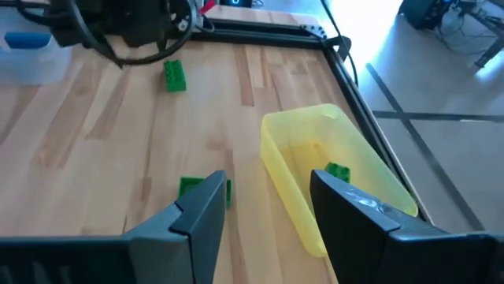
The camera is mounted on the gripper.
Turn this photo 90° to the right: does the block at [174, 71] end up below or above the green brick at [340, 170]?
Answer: Above
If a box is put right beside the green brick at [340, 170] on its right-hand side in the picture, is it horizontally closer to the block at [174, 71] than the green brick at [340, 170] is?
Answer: No
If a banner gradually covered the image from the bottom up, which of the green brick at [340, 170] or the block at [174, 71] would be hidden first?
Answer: The green brick
